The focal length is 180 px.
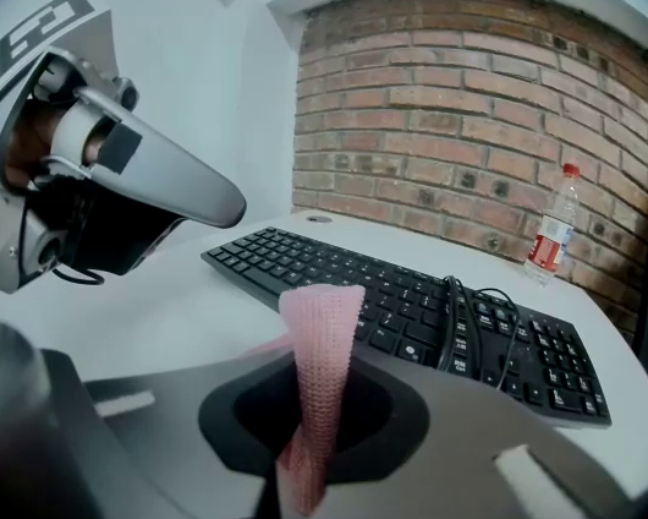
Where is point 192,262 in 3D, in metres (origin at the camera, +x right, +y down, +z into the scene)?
(-0.190, 0.005, 0.235)

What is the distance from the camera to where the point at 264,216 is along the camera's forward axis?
575mm

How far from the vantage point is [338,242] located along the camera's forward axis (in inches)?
13.23

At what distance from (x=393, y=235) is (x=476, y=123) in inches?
12.68

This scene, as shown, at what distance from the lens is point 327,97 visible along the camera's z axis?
0.427 meters

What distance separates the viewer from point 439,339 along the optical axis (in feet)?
0.368

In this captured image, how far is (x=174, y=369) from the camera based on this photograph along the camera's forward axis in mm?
103

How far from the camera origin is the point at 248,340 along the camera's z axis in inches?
5.39

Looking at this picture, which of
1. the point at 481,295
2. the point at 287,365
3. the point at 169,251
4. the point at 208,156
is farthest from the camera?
the point at 208,156

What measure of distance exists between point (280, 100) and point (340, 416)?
69.2cm

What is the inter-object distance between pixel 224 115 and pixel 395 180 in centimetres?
46.6

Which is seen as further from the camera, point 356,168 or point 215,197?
point 356,168

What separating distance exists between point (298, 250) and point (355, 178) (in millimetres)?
347

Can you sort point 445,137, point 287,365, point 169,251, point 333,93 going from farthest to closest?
1. point 333,93
2. point 445,137
3. point 169,251
4. point 287,365

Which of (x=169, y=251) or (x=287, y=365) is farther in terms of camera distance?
(x=169, y=251)

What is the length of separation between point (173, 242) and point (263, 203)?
0.286 metres

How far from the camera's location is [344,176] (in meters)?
0.491

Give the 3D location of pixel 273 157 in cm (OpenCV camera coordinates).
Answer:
(-15.8, -31.7, 51.9)

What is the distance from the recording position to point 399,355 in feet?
0.341

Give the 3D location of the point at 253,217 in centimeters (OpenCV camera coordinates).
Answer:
(-21.8, -13.0, 54.3)

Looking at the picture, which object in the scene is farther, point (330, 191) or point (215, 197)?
point (330, 191)

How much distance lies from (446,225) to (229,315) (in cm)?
46.6

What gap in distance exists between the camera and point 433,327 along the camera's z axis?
0.405 feet
